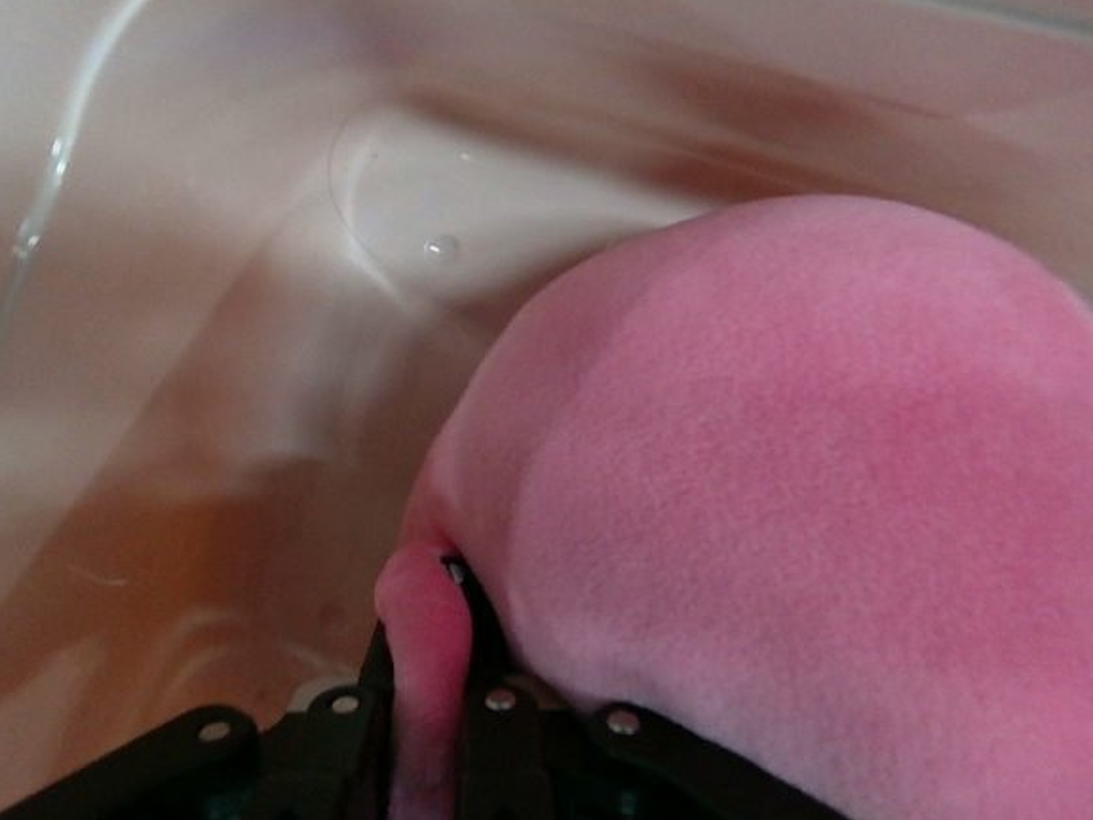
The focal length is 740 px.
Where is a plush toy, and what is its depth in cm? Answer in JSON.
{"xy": [757, 482], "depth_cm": 11.2}
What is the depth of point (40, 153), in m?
0.13
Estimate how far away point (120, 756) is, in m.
0.10
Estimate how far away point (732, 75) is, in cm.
15.6
